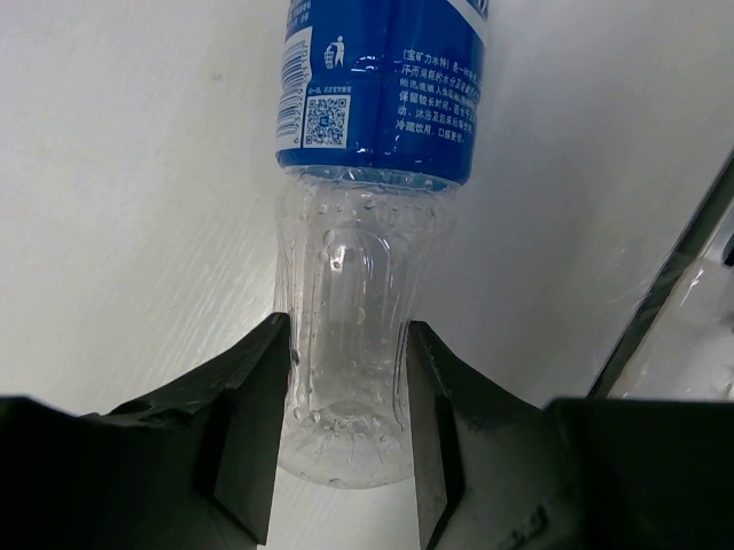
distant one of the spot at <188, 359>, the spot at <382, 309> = The spot at <188, 359>.
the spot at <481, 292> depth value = 182 mm.
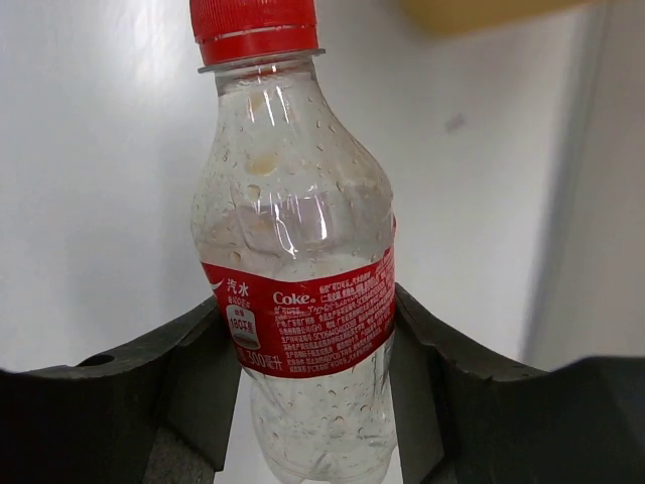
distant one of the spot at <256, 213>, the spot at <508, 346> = The spot at <508, 346>.
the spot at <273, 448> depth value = 144 mm.
